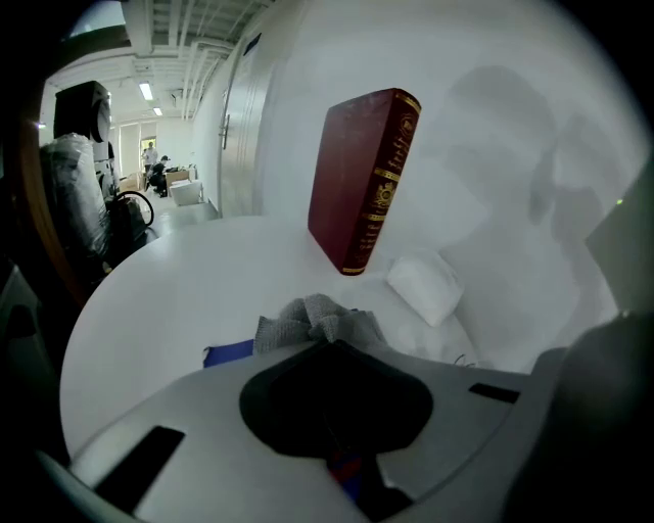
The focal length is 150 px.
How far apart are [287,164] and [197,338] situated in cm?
64.9

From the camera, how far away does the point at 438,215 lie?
0.284 meters

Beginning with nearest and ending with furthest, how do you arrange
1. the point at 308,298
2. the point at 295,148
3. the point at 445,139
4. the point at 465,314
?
the point at 308,298 → the point at 445,139 → the point at 465,314 → the point at 295,148

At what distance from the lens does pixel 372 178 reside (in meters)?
0.145

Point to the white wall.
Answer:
(492, 124)

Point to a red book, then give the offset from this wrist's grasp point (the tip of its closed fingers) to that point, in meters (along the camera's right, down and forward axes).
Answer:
(364, 180), offset (0.029, -0.145, 0.043)

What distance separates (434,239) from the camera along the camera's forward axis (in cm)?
30.4

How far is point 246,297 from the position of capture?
0.148 m

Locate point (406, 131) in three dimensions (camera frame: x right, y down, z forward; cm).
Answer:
(7.8, -13.6, 11.9)

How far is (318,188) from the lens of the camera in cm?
24.6

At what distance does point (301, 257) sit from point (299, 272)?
34 millimetres

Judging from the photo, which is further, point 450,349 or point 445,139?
point 445,139

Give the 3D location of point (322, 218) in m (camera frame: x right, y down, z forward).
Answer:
(-0.012, -0.076, 0.247)

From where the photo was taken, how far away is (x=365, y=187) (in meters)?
0.154

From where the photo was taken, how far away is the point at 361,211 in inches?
6.61

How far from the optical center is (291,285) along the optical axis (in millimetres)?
180

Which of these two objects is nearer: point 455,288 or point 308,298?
point 308,298

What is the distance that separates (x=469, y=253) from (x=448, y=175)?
0.170m

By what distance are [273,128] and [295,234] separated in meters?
0.640
